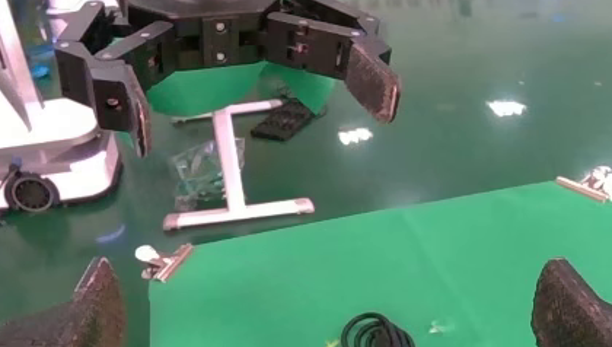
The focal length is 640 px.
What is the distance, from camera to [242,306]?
2.271 ft

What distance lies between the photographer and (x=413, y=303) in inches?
26.99

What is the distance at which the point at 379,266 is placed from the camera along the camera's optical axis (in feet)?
2.450

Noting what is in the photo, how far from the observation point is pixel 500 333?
0.636m

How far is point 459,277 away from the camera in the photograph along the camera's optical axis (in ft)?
2.366

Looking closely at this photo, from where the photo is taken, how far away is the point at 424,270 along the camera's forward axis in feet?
2.413

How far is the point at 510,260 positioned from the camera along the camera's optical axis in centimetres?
74.8

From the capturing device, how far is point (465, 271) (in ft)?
2.401

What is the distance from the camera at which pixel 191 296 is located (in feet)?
2.349

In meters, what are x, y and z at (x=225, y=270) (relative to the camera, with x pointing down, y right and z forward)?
(0.117, -0.098, 0.755)
